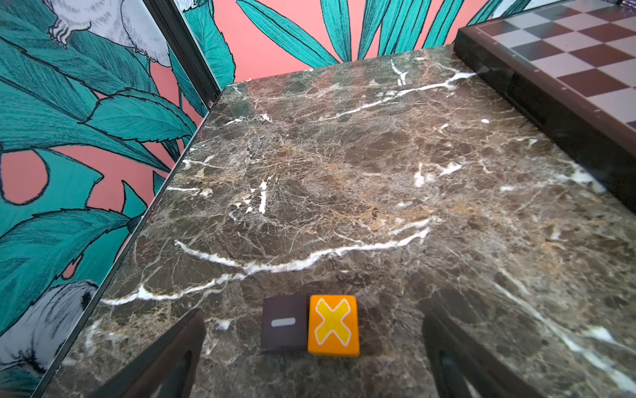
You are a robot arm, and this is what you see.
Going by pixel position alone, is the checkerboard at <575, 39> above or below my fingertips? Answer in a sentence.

The checkerboard at <575, 39> appears above the fingertips in the image.

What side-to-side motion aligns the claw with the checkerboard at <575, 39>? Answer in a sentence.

Taken left-right from the claw, the checkerboard at <575, 39> is located 258 mm to the right.

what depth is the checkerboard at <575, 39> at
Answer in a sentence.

In camera coordinates, the checkerboard at <575, 39> has a depth of 218 mm.

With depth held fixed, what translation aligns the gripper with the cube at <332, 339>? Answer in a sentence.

Depth aside, aligning with the cube at <332, 339> needs a move of 11 mm to the right and 37 mm down.

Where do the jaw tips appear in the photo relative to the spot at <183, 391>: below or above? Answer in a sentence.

In the photo, the jaw tips are above the spot at <183, 391>.

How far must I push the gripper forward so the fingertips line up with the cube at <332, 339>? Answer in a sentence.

Along the gripper's pointing direction, the cube at <332, 339> lies ahead of the fingertips by 15 mm.

